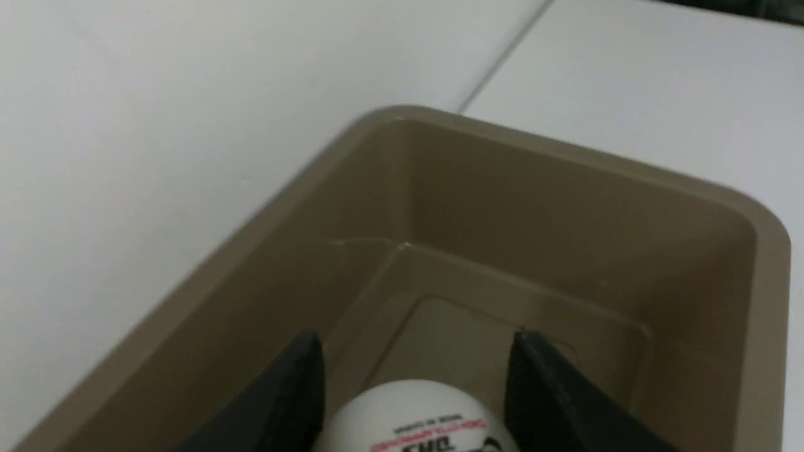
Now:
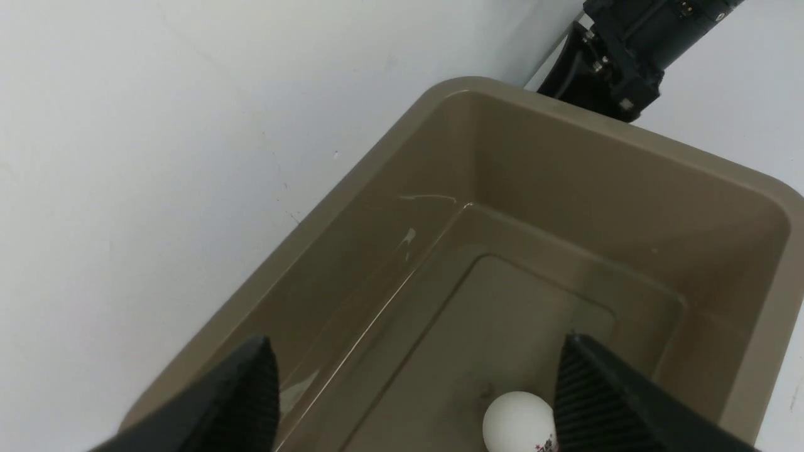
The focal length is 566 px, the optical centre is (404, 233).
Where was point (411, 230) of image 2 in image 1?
[340, 276]
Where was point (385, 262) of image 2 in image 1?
[313, 309]
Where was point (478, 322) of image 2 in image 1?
[426, 374]
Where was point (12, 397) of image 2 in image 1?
out of view
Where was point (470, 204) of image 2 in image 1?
[406, 245]
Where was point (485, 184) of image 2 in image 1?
[420, 220]
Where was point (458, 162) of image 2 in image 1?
[389, 195]
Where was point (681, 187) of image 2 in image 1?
[633, 203]
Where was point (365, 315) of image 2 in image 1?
hidden
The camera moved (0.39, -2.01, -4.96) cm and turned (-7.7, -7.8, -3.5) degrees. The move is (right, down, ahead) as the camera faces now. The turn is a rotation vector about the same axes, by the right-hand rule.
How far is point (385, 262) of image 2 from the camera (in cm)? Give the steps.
In image 1: (313, 309)
Lens distortion: small
Corrected for the turn = (313, 309) rotated by (7.7, 7.8, 3.5) degrees = (389, 229)
Parallax in y = 229 - 262 = -33 px
Pixels from centre = 229 - 233 = -4 px
Depth = (focal length * move down - pixels from centre * move ahead) / parallax = (566 * (-2.01) - (-4) * (-4.96)) / (-33) = (-1137.66 - 19.84) / (-33) = -1157.5 / (-33) = 35.1 cm
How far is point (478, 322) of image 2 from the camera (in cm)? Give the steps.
In image 1: (426, 374)
Lens distortion: small
Corrected for the turn = (426, 374) rotated by (7.7, 7.8, 3.5) degrees = (496, 300)
Parallax in y = 300 - 322 = -22 px
Pixels from centre = 300 - 233 = 67 px
Depth = (focal length * move down - pixels from centre * move ahead) / parallax = (566 * (-2.01) - 67 * (-4.96)) / (-22) = (-1137.66 - (-332.32)) / (-22) = -805.34 / (-22) = 36.6 cm
